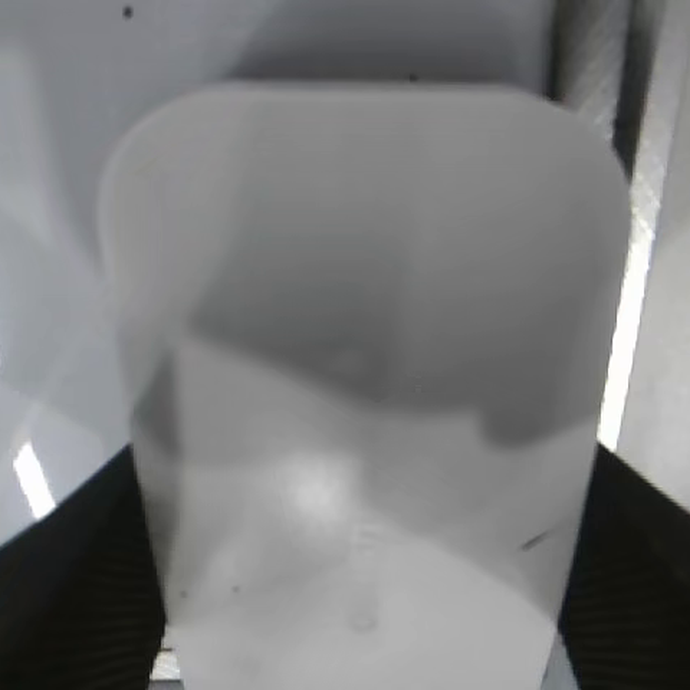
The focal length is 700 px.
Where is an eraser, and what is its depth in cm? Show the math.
Position in the image: (365, 360)
Edge pixels: (132, 385), (603, 385)
Size in the image = 603 - 132 = 471 px
Actual size ≈ 6.0 cm
Distance from the camera = focal length × actual size / size in the image = 700 × 6.0 / 471 = 8.9 cm
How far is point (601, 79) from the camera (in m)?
0.103
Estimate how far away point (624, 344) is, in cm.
13.2
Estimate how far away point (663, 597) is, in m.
0.078
